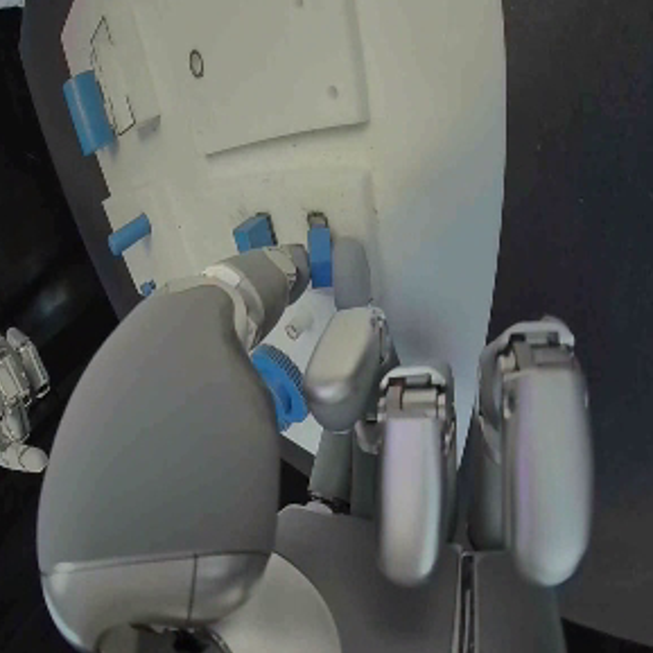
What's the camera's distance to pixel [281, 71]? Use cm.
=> It's roughly 11.1 centimetres from the lens.
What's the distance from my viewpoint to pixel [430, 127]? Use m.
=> Somewhere near 0.100 metres.
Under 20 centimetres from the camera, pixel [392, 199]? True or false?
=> true
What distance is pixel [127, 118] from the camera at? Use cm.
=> Pixel [127, 118] sits about 16.5 centimetres away.
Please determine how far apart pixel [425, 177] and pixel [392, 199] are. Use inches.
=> Approximately 0.7 inches.
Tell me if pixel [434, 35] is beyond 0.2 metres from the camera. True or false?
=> false
